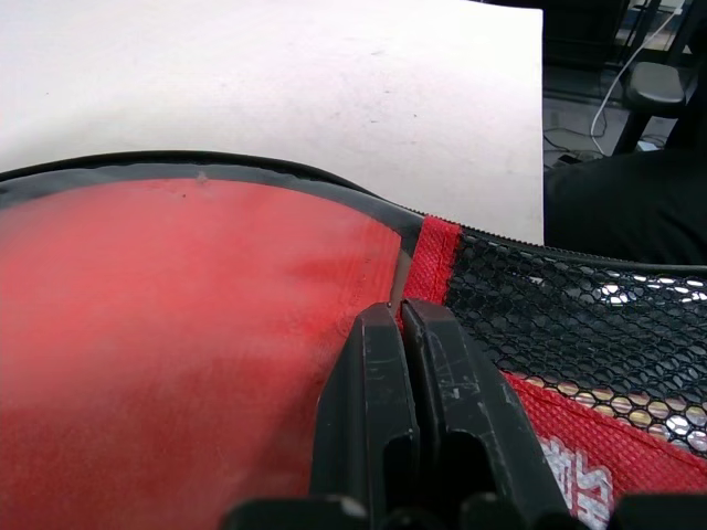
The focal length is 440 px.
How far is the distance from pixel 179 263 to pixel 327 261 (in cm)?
4.1

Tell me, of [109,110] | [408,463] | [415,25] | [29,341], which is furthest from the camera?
[415,25]

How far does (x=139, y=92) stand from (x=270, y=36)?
4.27 inches

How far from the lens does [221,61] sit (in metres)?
0.28

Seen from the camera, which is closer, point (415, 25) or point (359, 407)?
point (359, 407)

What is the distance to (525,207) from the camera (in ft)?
0.61

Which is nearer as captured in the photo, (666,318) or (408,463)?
(408,463)

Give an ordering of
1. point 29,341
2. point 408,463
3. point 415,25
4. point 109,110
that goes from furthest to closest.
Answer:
point 415,25 > point 109,110 > point 29,341 > point 408,463

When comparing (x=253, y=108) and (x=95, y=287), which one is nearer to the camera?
(x=95, y=287)

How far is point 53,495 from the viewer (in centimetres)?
8.1

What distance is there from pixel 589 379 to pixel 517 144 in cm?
14.9

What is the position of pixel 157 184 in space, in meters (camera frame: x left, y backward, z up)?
(0.066, -0.144, 0.028)

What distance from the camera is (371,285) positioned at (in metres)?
0.12

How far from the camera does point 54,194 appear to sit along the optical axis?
0.463 feet

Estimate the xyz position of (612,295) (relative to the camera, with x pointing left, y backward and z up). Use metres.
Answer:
(-0.068, -0.113, -0.007)

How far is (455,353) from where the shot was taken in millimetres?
73

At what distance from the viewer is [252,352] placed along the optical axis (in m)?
0.10

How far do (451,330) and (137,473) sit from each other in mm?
67

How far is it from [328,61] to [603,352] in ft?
0.81

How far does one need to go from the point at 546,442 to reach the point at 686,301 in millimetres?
57

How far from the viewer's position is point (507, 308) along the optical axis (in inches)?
4.51

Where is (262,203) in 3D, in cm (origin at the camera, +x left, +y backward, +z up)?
(2.9, -13.9, 2.1)

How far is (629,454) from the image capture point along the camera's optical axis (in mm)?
90
